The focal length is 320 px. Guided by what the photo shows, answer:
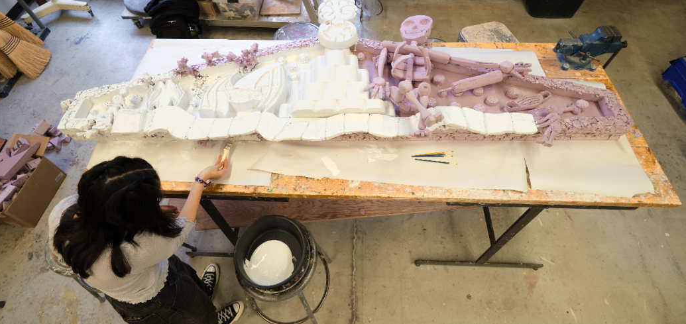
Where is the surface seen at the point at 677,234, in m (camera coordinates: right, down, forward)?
(2.93, 0.63, 2.92)

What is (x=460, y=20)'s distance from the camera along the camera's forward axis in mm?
4666

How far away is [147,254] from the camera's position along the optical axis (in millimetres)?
1406

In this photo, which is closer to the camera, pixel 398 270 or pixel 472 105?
pixel 472 105

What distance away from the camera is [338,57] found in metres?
2.14

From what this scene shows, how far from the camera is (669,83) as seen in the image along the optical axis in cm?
383

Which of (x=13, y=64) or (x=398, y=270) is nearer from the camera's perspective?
(x=398, y=270)

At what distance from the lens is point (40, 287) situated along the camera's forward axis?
2.64 meters

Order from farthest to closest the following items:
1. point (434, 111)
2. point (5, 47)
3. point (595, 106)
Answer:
point (5, 47)
point (595, 106)
point (434, 111)

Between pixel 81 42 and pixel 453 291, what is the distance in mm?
5581

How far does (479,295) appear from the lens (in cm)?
262

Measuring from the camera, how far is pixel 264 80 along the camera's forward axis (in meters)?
2.15

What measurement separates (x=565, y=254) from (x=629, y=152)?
1.14 meters

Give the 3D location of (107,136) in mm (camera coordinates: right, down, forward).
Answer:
(-1483, -163, 2003)

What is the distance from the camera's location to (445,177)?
1965 millimetres

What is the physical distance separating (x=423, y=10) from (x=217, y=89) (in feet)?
12.5

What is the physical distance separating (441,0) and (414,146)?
3.89 metres

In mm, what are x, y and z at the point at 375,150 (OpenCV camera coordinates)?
(203, -75, 2048)

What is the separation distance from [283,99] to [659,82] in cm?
459

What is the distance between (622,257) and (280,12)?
14.5ft

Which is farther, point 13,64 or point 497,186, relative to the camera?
point 13,64

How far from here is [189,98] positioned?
7.06 ft

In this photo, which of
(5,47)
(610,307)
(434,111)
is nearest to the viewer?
(434,111)
